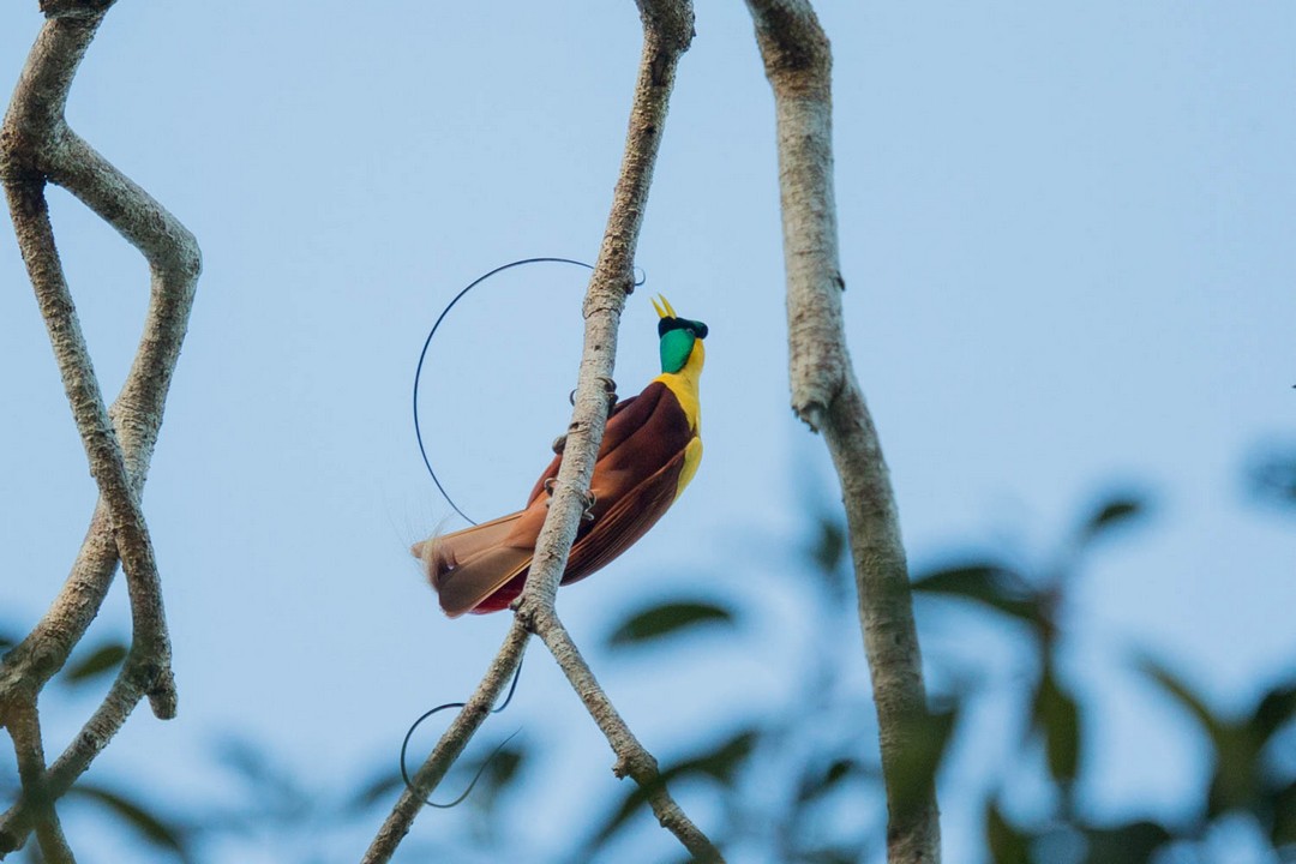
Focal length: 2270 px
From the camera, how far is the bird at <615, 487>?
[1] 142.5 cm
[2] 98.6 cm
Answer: [1]
